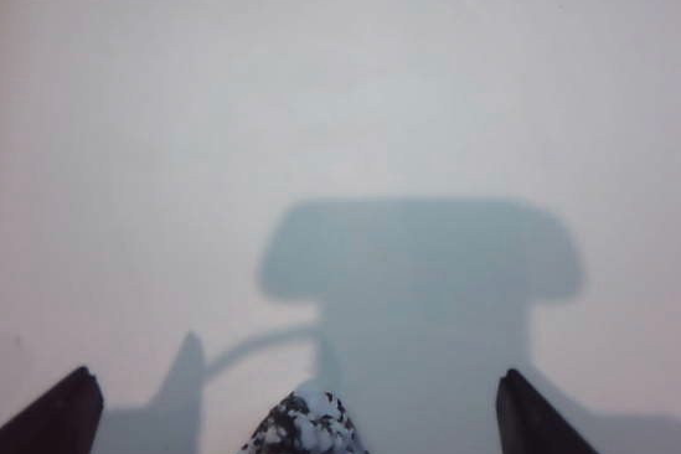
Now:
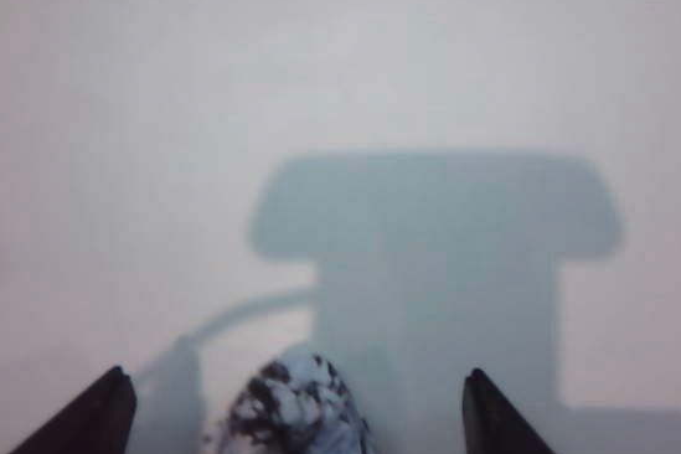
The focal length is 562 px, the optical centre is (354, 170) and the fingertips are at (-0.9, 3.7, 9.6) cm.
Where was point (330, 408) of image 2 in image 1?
[340, 439]
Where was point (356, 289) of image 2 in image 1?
[354, 329]
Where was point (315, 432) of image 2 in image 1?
out of view
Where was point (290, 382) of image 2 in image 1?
[309, 414]
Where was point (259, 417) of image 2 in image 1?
[283, 442]
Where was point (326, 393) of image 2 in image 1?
[337, 426]
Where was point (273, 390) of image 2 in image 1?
[295, 419]
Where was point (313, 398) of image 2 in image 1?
[326, 429]
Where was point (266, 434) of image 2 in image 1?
out of view
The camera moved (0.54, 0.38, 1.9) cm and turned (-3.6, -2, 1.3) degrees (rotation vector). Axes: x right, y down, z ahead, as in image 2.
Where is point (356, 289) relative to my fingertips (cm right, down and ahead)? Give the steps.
Match in image 1: (354, 329)
Lens distortion: small
Corrected for the turn = (354, 329) rotated by (3.6, 2, -1.3) degrees = (377, 291)
Disparity in x = 377 - 356 = 21 px
Pixels from centre = 377 - 354 = 23 px
Depth = (focal length * move right - pixels from centre * move ahead) / disparity = (562 * 0.54 - 23 * 1.9) / 21 = (303.48 - 43.7) / 21 = 259.78 / 21 = 12.4 cm
Right of the camera = (x - centre x) * depth / focal length = (356 - 354) * 12.4 / 562 = 0.0 cm
Down from the camera = (y - centre y) * depth / focal length = (289 - 170) * 12.4 / 562 = 2.6 cm
Offset = (right, down, depth) - fingertips = (0.0, 2.6, 12.4) - (-0.9, 3.7, 9.6) = (0.9, -1.1, 2.8) cm
If I closed now, would that point be between the fingertips? no
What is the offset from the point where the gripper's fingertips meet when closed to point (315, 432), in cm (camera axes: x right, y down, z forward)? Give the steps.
Match in image 1: out of view, so can't triangulate
Depth ≈ 10.3 cm
Right of the camera = (x - centre x) * depth / focal length = (315 - 354) * 10.3 / 562 = -0.7 cm
Down from the camera = (y - centre y) * depth / focal length = (432 - 170) * 10.3 / 562 = 4.8 cm
Offset = (right, down, depth) - fingertips = (-0.7, 4.8, 10.3) - (-0.9, 3.7, 9.6) = (0.2, 1.1, 0.7) cm
If I closed now, would that point be between the fingertips? maybe
